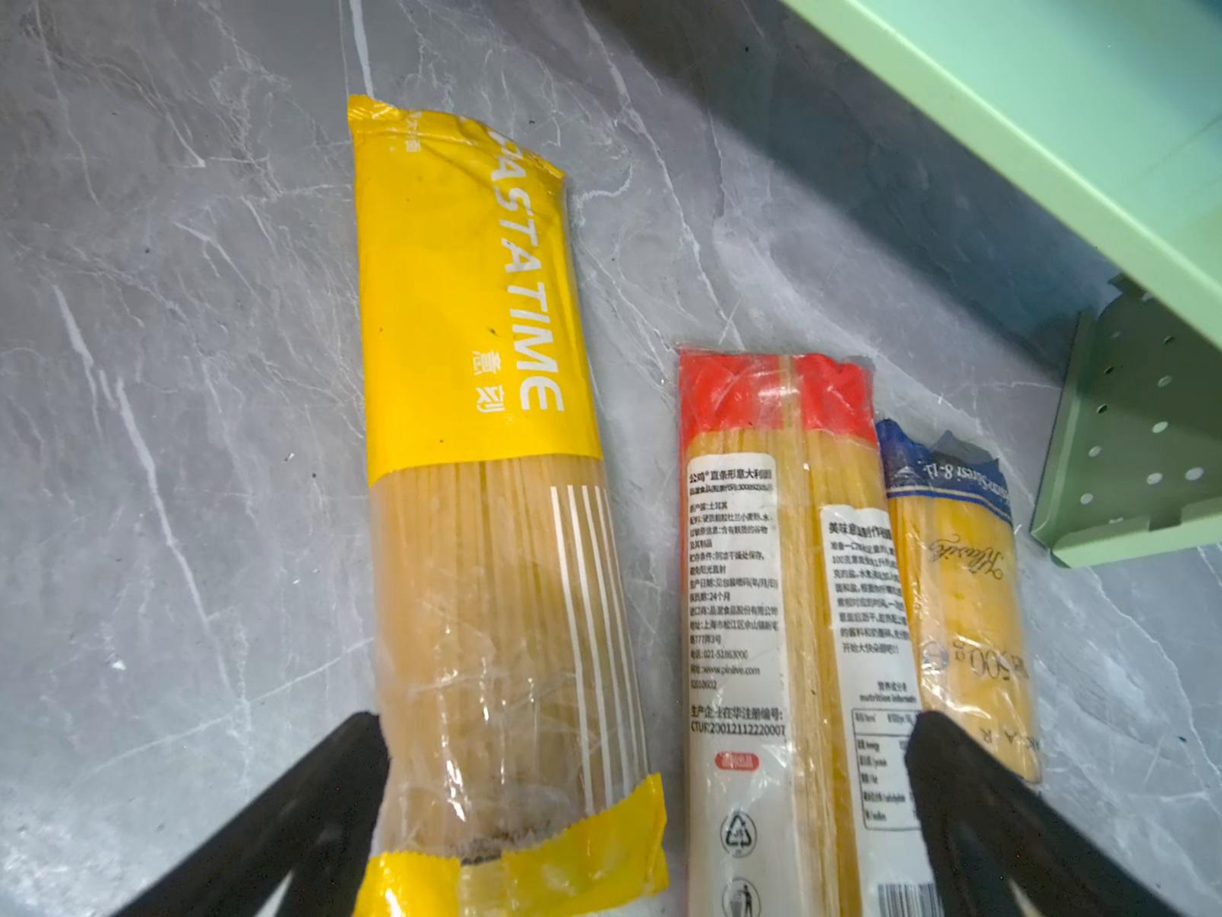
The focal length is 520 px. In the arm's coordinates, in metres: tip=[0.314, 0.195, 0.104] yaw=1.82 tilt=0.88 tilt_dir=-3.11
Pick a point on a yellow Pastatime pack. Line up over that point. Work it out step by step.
Yellow Pastatime pack: pixel (477, 398)
Where the gripper would land: (594, 711)
Error right in the image ~ -0.042 m
Error up in the image ~ 0.090 m
Image right, in the arm's axes = (cos(yaw), sin(yaw)) = (cos(1.82), sin(1.82)) = (-0.247, 0.969)
Image up, in the arm's axes = (-sin(yaw), cos(yaw)) = (-0.969, -0.247)
Move = error right * image right + error up * image up = -0.042 * (-0.247, 0.969) + 0.090 * (-0.969, -0.247) = (-0.077, -0.063) m
Target = tip + move = (0.314, 0.195) + (-0.077, -0.063) = (0.237, 0.132) m
Length of the move = sqrt((-0.077)**2 + (-0.063)**2) = 0.099 m
Lined up before moving (within 0.02 m)? 0.099 >= 0.02, so no
